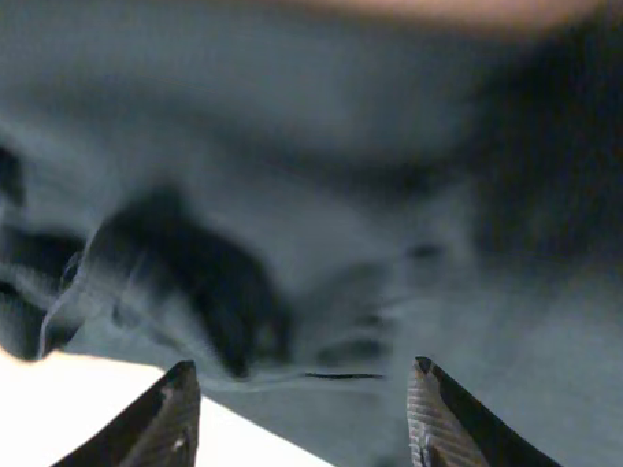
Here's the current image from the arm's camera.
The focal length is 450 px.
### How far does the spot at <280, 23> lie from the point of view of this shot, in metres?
0.136

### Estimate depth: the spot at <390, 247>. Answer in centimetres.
14.6

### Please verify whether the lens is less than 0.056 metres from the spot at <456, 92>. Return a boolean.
false

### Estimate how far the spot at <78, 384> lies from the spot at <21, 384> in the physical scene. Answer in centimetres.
5.0

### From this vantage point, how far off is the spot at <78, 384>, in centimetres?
24.0

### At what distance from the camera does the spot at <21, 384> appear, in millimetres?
259

